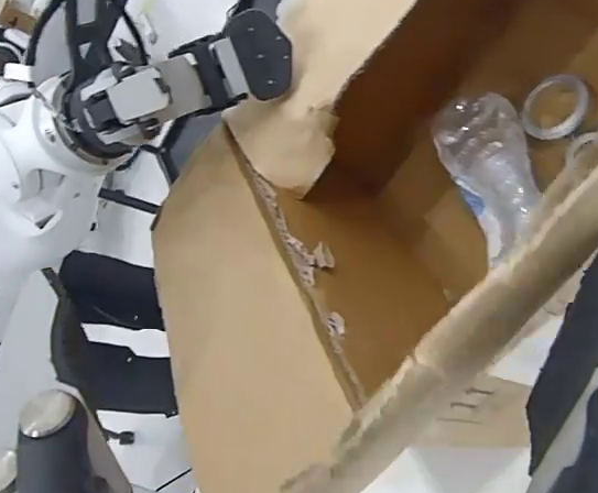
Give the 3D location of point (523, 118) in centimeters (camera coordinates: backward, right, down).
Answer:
(-37.9, 17.0, -9.3)

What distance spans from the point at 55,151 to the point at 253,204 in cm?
17.4

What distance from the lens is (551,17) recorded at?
14.92 inches

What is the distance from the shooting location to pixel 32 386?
93 millimetres

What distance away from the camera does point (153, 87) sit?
348 mm

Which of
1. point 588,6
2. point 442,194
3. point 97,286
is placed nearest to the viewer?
point 588,6

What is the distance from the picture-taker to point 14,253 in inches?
21.09

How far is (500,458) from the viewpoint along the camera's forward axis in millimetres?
354

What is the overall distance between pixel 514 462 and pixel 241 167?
0.893ft

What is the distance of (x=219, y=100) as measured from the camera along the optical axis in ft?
1.268

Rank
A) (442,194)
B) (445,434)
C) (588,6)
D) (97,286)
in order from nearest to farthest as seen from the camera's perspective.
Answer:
(445,434)
(588,6)
(442,194)
(97,286)

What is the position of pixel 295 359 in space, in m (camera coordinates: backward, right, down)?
(-0.278, 0.000, 0.059)

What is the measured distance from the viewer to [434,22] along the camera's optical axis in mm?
403

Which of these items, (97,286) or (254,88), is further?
(97,286)

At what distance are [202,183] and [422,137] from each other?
0.196 m

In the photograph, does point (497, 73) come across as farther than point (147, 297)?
No

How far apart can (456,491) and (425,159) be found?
259 millimetres

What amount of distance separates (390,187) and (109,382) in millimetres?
718

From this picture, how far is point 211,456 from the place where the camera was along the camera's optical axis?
31.2 centimetres

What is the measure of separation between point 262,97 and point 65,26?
137 millimetres

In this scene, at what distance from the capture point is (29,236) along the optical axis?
507mm

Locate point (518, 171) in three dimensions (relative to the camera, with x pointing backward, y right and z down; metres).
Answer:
(-0.358, 0.155, -0.050)

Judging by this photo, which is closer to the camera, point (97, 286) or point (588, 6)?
point (588, 6)
